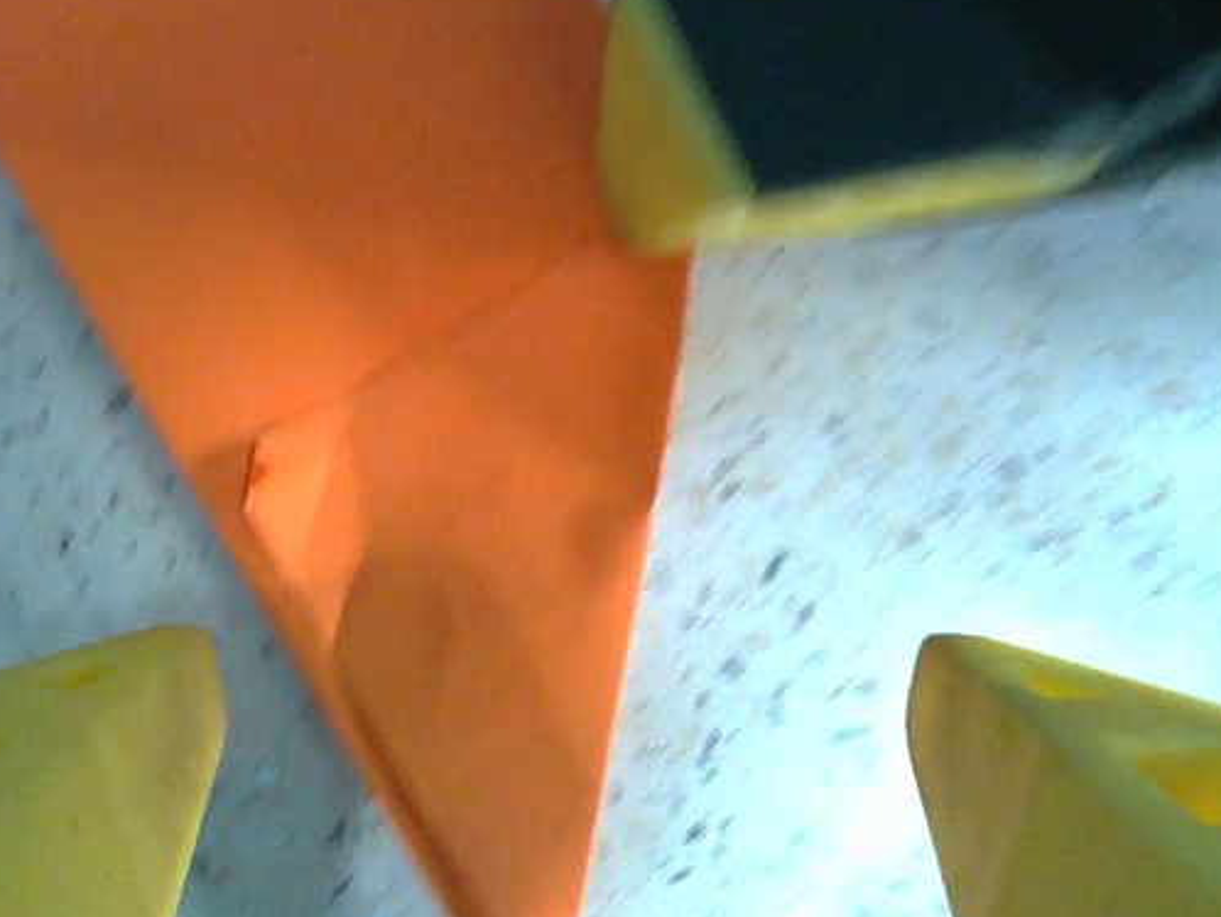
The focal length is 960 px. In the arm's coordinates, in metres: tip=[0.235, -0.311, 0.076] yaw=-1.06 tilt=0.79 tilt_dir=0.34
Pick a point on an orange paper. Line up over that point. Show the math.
Orange paper: at (273, 55)
Where the gripper would land: (500, 666)
Error right in the picture ≈ -0.042 m
Error up in the picture ≈ 0.100 m
Picture right, in the arm's axes = (cos(yaw), sin(yaw)) = (cos(-1.06), sin(-1.06)) = (0.489, -0.872)
Picture up, in the arm's axes = (-sin(yaw), cos(yaw)) = (0.872, 0.489)
Move = error right * picture right + error up * picture up = -0.042 * (0.489, -0.872) + 0.100 * (0.872, 0.489) = (0.067, 0.086) m
Goal = tip + move = (0.235, -0.311) + (0.067, 0.086) = (0.302, -0.225) m
Length of the move = sqrt(0.067^2 + 0.086^2) = 0.109 m
Lined up already (within 0.02 m)? 0.109 >= 0.02, so no
